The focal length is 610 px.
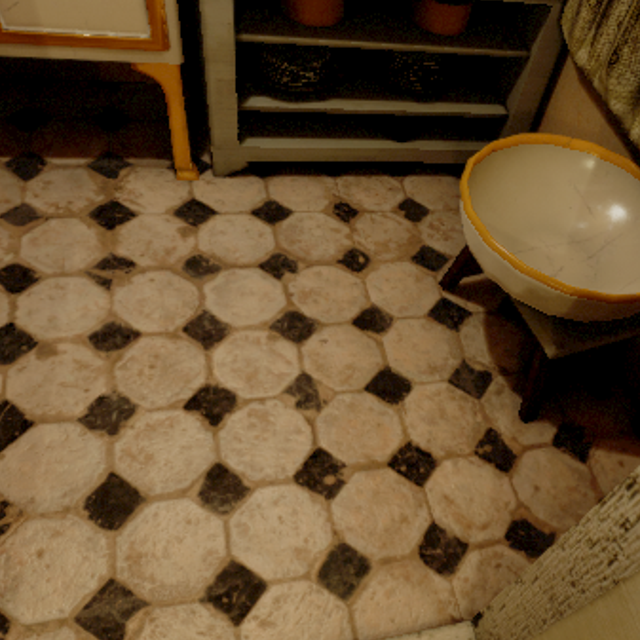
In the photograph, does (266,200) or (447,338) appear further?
(266,200)

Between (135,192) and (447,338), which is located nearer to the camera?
(447,338)

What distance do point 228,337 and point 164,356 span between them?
206mm

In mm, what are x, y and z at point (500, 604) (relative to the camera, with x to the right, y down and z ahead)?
(404, 639, 1250)

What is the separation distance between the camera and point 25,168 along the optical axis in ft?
8.06

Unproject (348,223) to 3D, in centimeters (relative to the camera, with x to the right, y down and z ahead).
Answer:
(12, -36, 243)

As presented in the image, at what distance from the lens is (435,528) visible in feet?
5.32

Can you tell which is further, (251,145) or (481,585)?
(251,145)

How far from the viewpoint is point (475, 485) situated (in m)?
1.72

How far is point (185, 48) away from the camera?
9.22ft

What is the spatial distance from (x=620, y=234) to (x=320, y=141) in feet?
3.97

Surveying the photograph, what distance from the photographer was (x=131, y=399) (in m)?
1.84

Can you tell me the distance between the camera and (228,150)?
2452 mm

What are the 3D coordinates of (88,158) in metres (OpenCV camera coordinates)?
(-0.85, -0.58, 2.53)

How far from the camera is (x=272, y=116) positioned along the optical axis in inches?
102

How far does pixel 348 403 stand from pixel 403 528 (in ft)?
1.43

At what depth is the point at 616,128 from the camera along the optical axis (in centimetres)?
207

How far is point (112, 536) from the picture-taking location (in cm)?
156

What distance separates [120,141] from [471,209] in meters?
1.57

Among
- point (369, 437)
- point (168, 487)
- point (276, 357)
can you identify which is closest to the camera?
point (168, 487)

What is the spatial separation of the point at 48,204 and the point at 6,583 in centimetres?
135

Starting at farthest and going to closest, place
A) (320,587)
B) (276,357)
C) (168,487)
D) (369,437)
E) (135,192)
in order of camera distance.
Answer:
1. (135,192)
2. (276,357)
3. (369,437)
4. (168,487)
5. (320,587)

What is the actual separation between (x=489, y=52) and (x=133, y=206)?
1410mm
